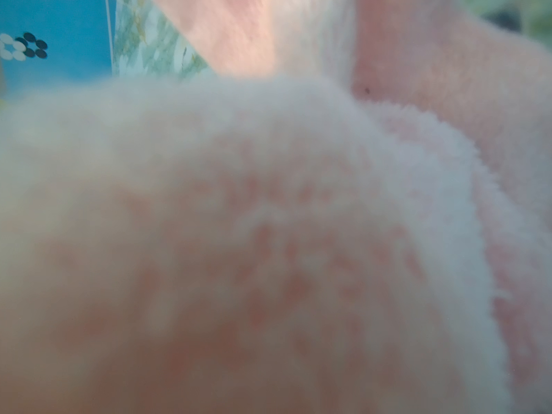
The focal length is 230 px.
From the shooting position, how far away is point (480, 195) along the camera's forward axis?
6.4 cm

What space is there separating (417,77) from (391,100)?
0.011m

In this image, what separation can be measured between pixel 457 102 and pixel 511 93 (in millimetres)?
13

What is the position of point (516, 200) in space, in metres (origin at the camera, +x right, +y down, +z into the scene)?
(0.071, -0.002, 0.061)

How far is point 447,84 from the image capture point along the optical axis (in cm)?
7.1

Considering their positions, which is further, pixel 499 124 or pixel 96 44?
pixel 96 44

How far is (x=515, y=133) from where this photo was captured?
0.061 m

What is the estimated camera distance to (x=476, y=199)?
6.5 cm

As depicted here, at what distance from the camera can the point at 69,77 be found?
480 millimetres

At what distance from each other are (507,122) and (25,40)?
67.9cm

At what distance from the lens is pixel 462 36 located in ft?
0.224

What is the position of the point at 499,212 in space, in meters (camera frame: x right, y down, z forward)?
(0.066, 0.002, 0.062)

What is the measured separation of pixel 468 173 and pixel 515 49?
3.6 cm

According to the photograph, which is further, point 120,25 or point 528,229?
point 120,25

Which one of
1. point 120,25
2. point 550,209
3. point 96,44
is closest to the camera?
point 550,209

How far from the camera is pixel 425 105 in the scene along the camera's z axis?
7.3 centimetres

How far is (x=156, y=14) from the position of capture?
278 mm

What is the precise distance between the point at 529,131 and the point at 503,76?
1.7 cm

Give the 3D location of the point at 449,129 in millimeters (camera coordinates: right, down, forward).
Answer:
(55, -23, 68)

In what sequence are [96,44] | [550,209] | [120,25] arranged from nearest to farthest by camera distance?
[550,209] → [120,25] → [96,44]

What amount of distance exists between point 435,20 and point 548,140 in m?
0.049

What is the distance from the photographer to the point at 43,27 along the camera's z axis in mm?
453

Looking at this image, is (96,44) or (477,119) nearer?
(477,119)
